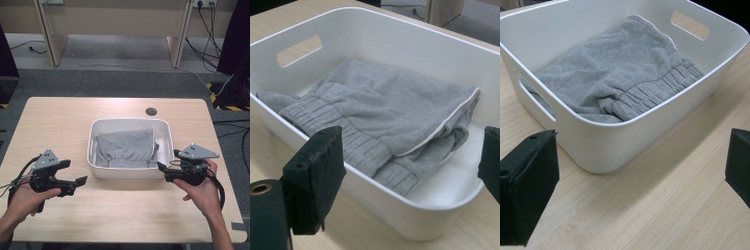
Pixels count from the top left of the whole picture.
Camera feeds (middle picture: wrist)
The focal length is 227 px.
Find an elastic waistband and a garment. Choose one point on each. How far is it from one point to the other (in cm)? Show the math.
Elastic waistband: pixel (348, 137), depth ≈ 22.9 cm
Garment: pixel (390, 114), depth ≈ 26.8 cm
Gap in the image plane ≈ 4.9 cm
Depth gap = 26.8 - 22.9 = 3.9 cm
Straight-line distance = √(gap in the image plane² + depth gap²) = √(4.9² + 3.9²) = 6.3 cm
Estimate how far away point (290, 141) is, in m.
0.230
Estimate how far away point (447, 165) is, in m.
0.260
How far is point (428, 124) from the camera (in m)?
0.228
